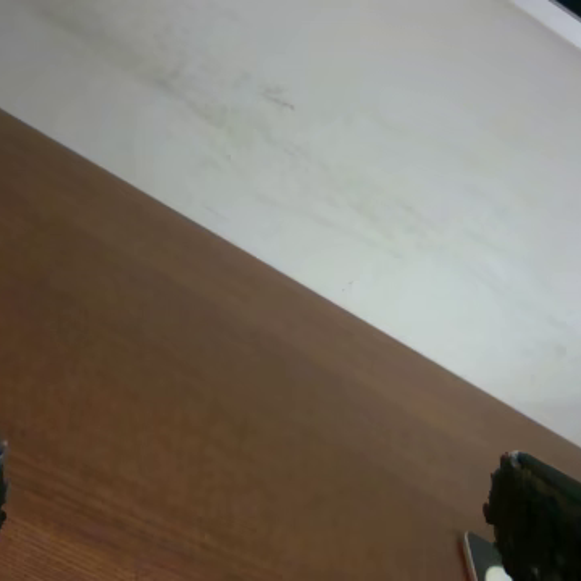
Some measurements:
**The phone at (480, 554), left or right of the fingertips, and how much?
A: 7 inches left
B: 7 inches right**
B

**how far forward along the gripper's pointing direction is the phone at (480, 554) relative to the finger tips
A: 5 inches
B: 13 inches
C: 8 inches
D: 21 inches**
C

